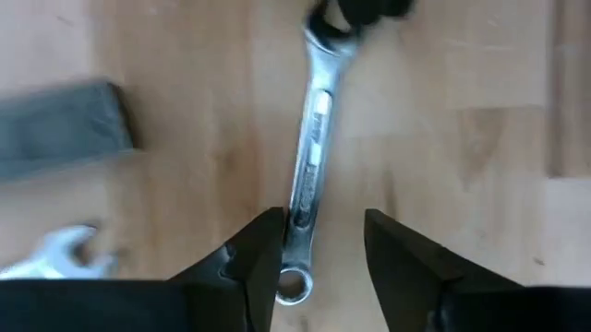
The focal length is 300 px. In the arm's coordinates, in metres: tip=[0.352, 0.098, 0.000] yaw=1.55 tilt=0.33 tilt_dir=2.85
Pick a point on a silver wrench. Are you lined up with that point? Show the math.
Silver wrench: at (312, 158)
Where the gripper would land: (322, 215)
Error right in the image ≈ -0.003 m
Error up in the image ≈ 0.022 m
Image right, in the arm's axes = (cos(yaw), sin(yaw)) = (cos(1.55), sin(1.55)) = (0.021, 1.000)
Image up, in the arm's axes = (-sin(yaw), cos(yaw)) = (-1.000, 0.021)
Move = error right × image right + error up × image up = -0.003 × (0.021, 1.000) + 0.022 × (-1.000, 0.021) = (-0.022, -0.003) m
Goal = tip + move = (0.352, 0.098) + (-0.022, -0.003) = (0.330, 0.095) m
Length of the move = √((-0.022)² + (-0.003)²) = 0.022 m
Lined up (within 0.02 m)? 0.022 ≥ 0.02, so no
